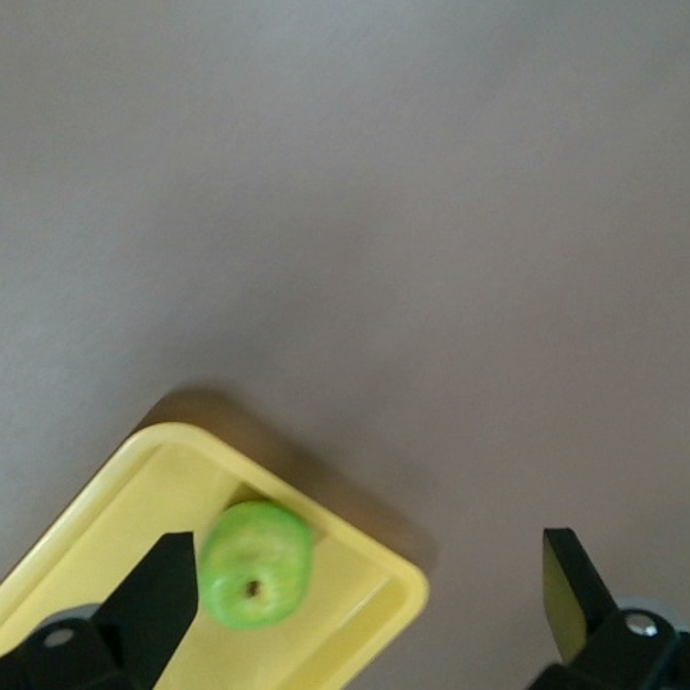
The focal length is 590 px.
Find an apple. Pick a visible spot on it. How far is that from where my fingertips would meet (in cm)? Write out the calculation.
Where the fingertips would meet: pixel (369, 541), depth ≈ 16.4 cm
Apple: pixel (258, 552), depth ≈ 37.4 cm
Ahead = object depth − fingertip depth = 37.4 − 16.4 = 21.0 cm
Right of the fingertips ≈ -8.5 cm
Down from the fingertips ≈ 8.4 cm
Total distance = √(ahead² + right² + down²) = √(21.0² + (-8.5)² + 8.4²) = 24.2 cm
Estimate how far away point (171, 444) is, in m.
0.407
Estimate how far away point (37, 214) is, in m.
0.350
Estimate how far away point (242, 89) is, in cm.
34.7
